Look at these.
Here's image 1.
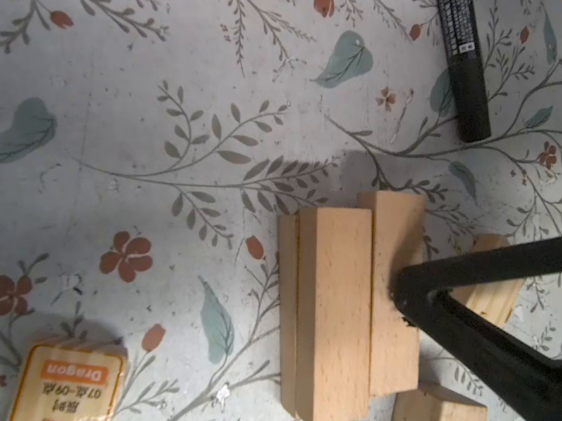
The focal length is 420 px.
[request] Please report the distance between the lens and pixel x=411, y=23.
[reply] I'd estimate 21.0 centimeters.
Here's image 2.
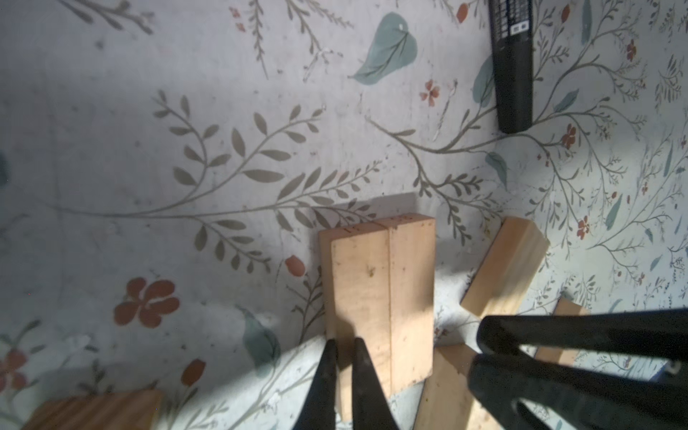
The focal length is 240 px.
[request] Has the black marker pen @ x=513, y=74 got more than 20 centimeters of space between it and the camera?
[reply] No.
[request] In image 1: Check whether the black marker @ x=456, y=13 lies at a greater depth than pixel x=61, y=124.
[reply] Yes.
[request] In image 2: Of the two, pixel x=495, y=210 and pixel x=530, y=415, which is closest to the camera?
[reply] Pretty sure it's pixel x=530, y=415.
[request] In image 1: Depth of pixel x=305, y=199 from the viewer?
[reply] That's 18.4 centimeters.
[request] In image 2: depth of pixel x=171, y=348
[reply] I'd say 8.2 centimeters.
